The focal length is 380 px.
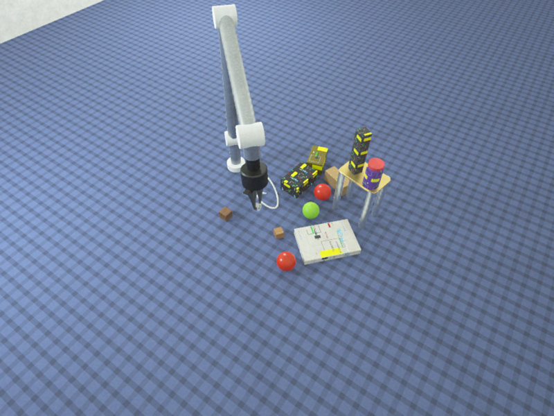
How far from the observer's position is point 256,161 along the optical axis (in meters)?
1.11

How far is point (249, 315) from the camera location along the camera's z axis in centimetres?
135.4

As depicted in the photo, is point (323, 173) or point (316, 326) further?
point (323, 173)

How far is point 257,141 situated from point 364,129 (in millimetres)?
498

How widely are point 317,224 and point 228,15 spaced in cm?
84.4

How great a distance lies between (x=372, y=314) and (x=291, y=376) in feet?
1.20

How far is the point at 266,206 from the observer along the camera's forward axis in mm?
1676

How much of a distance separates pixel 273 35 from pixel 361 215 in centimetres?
174.3

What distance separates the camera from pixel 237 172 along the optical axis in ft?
5.94

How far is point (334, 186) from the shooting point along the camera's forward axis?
1746mm

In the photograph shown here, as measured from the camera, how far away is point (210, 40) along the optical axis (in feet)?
8.68

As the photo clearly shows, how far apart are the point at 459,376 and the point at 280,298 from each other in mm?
639

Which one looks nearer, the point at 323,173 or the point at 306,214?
the point at 306,214

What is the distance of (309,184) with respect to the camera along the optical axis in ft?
5.75

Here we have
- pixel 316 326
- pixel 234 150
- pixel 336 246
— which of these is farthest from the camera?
pixel 234 150

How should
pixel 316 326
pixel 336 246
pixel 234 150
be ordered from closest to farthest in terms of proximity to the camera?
pixel 316 326 < pixel 336 246 < pixel 234 150

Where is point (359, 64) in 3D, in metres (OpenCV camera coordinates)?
(0.536, -0.927, 2.461)

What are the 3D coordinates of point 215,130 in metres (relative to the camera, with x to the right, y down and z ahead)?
(-0.329, -0.410, 2.014)

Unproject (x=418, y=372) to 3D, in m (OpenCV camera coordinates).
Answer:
(0.461, 0.535, 1.235)

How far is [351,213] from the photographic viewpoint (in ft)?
5.45

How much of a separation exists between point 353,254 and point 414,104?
1137mm

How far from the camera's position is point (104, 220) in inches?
63.81
